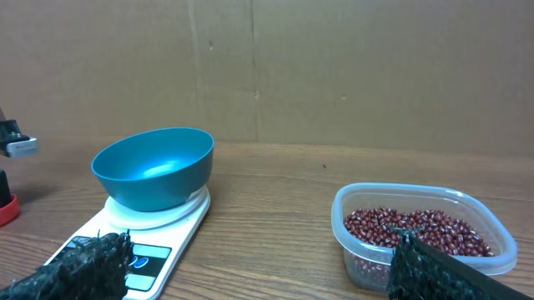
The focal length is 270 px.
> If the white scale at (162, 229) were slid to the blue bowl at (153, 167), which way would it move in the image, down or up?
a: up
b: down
a: up
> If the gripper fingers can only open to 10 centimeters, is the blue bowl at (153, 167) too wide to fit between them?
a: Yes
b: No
a: Yes
